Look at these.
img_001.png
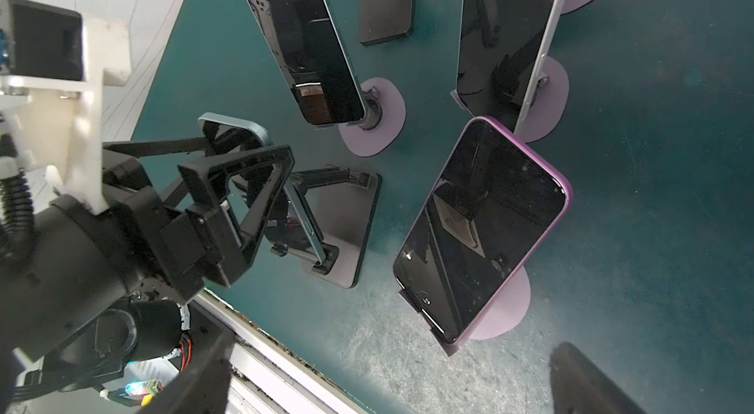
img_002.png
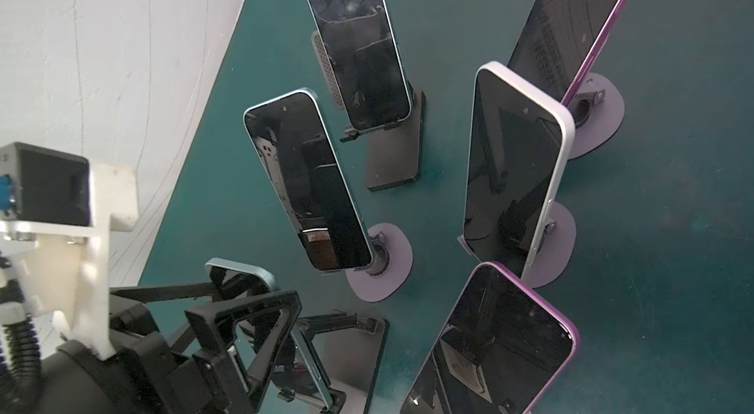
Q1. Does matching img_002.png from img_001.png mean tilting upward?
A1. yes

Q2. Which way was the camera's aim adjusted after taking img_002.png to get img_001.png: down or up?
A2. down

